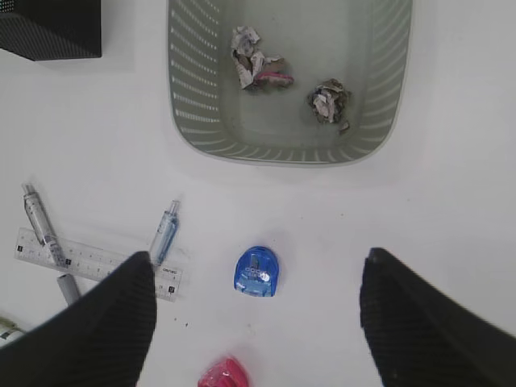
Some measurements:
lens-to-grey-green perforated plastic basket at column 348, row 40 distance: 335 mm
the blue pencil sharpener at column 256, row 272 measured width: 35 mm
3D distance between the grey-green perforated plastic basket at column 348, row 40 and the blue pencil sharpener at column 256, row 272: 209 mm
